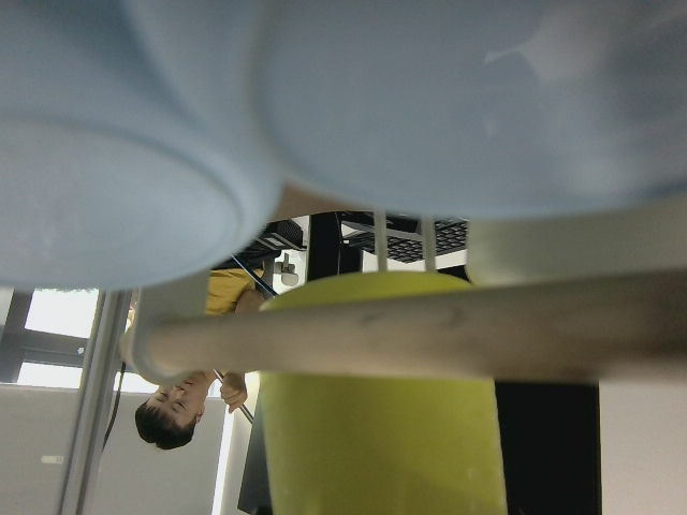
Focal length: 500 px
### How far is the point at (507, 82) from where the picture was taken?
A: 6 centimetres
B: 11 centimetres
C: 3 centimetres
B

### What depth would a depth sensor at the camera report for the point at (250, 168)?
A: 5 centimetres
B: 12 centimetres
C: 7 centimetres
B

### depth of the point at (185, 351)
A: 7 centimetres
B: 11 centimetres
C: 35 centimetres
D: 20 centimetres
B

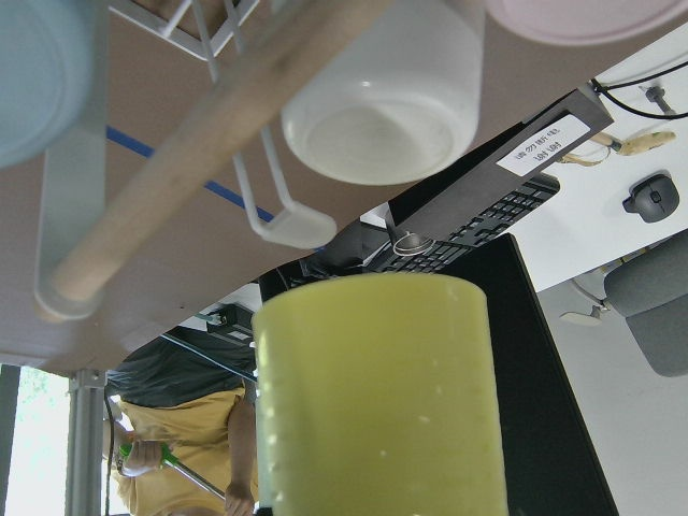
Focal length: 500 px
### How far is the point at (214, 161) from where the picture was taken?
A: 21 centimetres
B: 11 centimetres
B

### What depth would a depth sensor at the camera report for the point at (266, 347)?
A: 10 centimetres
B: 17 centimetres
B

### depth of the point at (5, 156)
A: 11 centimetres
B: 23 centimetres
A

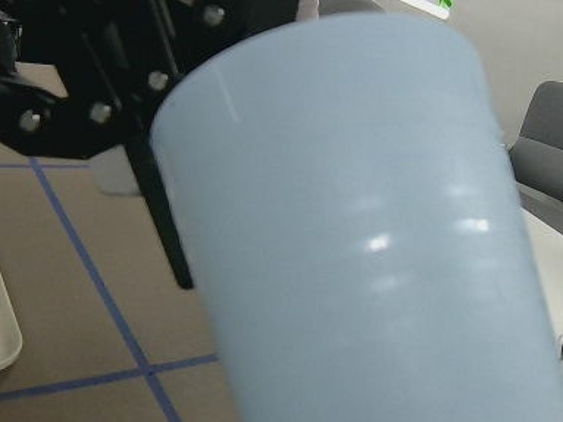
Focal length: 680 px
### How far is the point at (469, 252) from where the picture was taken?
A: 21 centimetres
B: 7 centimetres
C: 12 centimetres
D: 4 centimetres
C

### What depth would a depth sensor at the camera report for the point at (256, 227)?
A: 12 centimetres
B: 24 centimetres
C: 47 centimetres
A

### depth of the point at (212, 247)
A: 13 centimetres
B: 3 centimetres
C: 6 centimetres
A

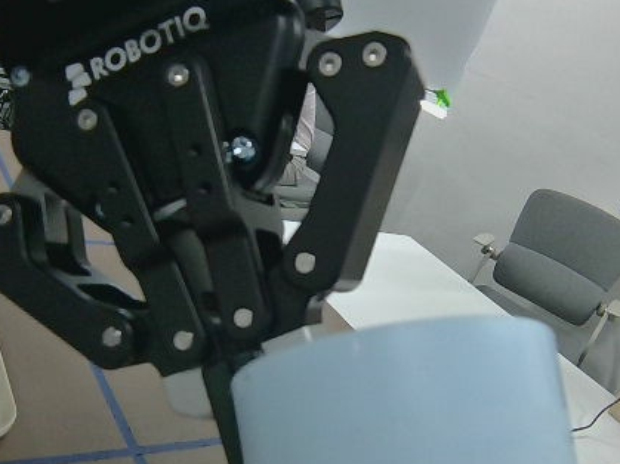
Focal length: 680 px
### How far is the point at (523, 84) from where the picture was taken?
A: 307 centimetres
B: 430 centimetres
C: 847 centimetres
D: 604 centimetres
A

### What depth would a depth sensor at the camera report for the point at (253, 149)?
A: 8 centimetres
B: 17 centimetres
B

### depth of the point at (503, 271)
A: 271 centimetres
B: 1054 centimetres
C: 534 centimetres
A

